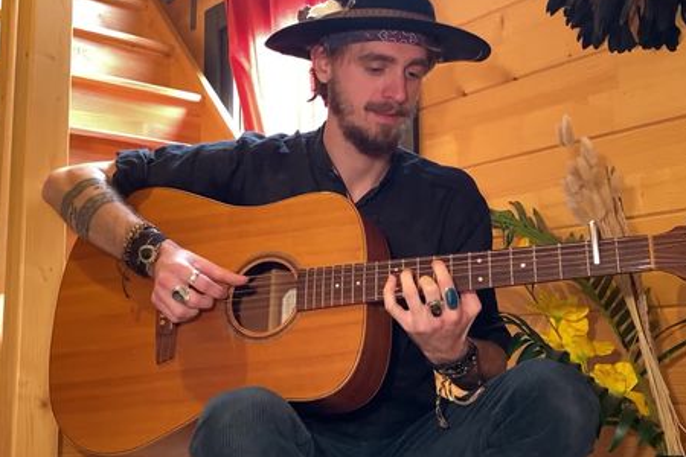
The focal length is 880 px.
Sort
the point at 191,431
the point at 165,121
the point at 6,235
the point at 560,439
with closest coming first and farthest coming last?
the point at 560,439 → the point at 191,431 → the point at 6,235 → the point at 165,121

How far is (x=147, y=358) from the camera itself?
1.45 meters

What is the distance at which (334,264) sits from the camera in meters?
1.34

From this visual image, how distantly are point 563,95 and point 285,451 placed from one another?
1.12 metres

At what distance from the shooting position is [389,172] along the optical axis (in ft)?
5.31

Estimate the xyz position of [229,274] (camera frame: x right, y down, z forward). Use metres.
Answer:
(-0.18, 0.07, 1.39)

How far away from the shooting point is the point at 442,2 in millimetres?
2257

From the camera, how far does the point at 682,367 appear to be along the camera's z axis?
1.65 meters

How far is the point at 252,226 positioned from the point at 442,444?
18.6 inches

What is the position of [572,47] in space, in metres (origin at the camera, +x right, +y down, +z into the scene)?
(0.50, -0.40, 1.90)

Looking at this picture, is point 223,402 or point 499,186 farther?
point 499,186

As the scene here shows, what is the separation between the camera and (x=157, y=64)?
333cm

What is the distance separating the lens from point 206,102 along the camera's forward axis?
9.79ft

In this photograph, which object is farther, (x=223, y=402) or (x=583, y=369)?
(x=583, y=369)

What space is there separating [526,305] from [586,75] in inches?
20.2

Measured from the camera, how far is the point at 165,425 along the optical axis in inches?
54.3

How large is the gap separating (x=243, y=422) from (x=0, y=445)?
692mm

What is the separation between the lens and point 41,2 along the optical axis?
1.68m

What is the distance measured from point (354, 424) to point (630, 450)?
2.10 feet

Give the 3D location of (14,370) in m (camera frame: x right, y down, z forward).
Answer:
(-0.58, 0.25, 1.57)

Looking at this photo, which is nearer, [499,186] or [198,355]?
[198,355]

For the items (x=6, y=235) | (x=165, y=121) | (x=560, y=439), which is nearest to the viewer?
(x=560, y=439)

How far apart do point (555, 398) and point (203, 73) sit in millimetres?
2555
